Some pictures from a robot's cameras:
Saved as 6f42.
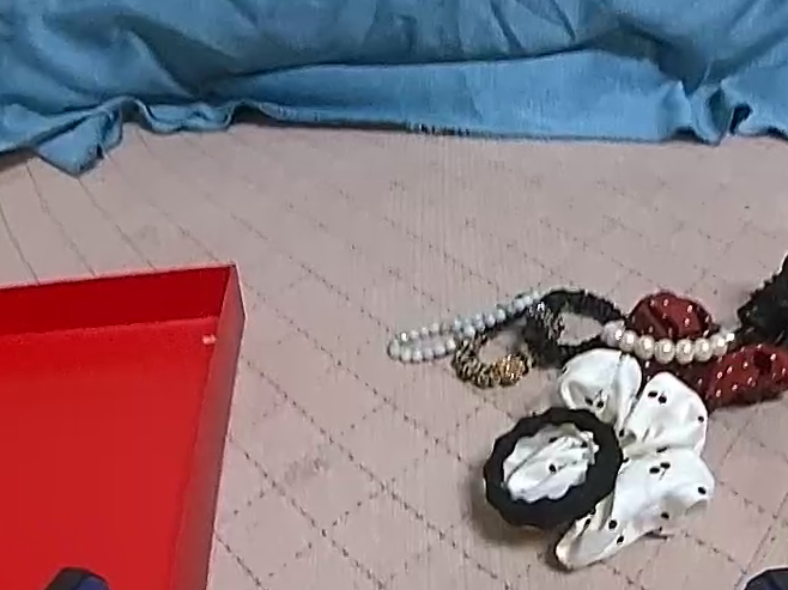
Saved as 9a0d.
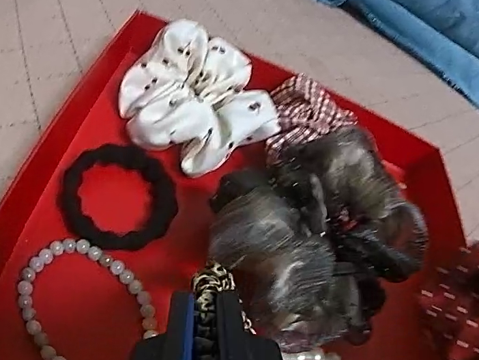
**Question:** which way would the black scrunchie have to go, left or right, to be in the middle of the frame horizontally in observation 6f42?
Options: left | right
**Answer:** left

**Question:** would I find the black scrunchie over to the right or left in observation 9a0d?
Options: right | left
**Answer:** left

